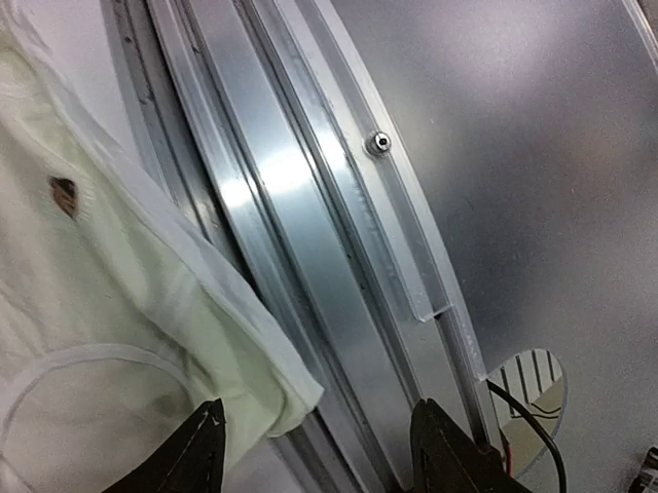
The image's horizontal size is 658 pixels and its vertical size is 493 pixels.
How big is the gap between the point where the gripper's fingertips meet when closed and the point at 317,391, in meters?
0.045

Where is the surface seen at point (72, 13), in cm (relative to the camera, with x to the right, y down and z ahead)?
(-14.1, -12.9, 13.5)

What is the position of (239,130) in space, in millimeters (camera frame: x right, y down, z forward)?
(-35, -48, 146)

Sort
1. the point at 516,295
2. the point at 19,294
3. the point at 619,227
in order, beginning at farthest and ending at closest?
1. the point at 619,227
2. the point at 516,295
3. the point at 19,294

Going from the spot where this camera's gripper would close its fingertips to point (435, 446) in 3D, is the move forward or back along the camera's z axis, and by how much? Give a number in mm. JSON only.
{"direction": "back", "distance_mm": 22}

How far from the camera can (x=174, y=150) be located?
147mm

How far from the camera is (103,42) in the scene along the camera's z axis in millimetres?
141

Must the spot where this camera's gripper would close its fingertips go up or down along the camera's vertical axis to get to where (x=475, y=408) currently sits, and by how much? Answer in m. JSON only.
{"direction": "down", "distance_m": 0.043}

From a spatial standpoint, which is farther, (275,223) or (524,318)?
(524,318)

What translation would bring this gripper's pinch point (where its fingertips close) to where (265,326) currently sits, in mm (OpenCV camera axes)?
(-21, -19, 41)

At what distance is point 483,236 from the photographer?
17.1cm

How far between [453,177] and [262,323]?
0.380 ft

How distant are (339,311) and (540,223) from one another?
134 mm

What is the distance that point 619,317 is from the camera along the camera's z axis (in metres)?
0.208

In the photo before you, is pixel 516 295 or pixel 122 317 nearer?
pixel 122 317

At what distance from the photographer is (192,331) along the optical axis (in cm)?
13.2

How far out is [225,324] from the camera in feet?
0.436

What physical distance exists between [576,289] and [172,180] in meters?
0.251

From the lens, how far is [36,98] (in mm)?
132

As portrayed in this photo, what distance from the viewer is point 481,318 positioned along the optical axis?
0.555 ft

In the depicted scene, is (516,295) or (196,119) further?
(516,295)

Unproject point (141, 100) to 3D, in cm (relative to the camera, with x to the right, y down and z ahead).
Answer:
(-8.6, -6.8, 14.6)

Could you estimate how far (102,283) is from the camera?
0.462 ft

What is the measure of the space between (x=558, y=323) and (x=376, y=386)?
132 millimetres

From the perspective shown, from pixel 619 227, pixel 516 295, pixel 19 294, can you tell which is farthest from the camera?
pixel 619 227

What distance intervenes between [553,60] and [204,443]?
0.300 meters

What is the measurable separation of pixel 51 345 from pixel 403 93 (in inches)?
8.53
